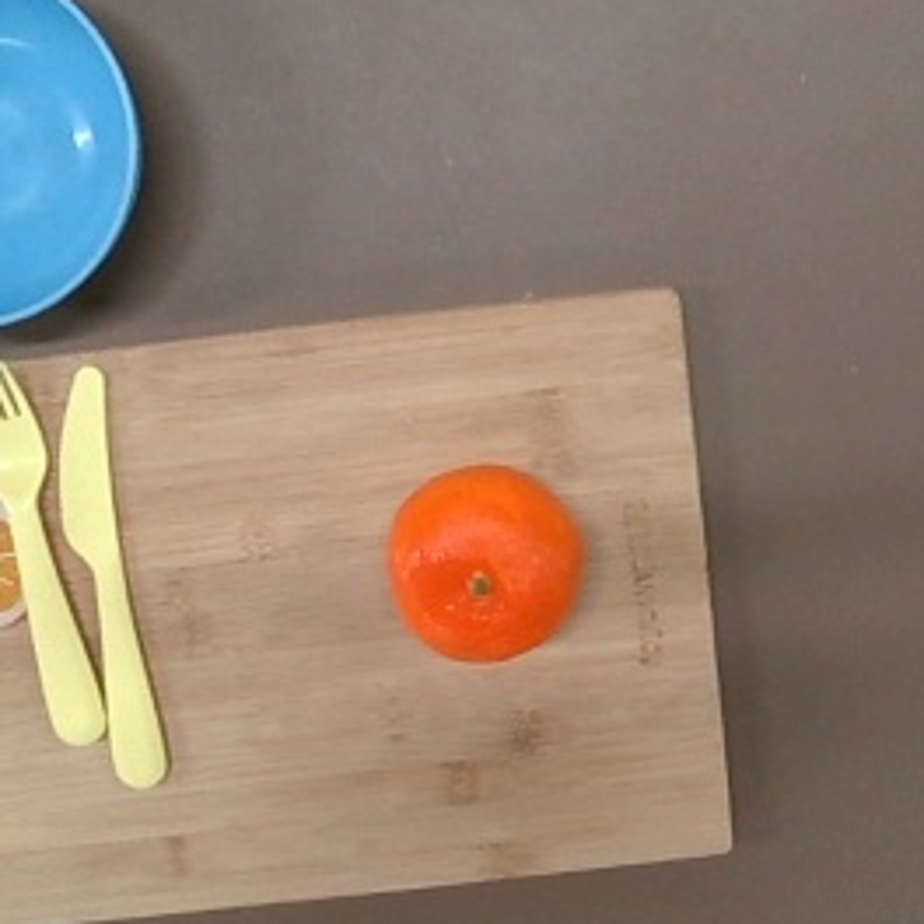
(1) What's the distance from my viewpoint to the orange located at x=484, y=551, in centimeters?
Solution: Somewhere near 48.9 centimeters.
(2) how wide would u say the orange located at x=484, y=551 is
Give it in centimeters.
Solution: It's about 7.1 centimeters across.
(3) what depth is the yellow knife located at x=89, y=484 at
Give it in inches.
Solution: About 21.2 inches from the camera.
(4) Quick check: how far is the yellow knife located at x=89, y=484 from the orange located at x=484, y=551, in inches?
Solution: approx 6.7 inches
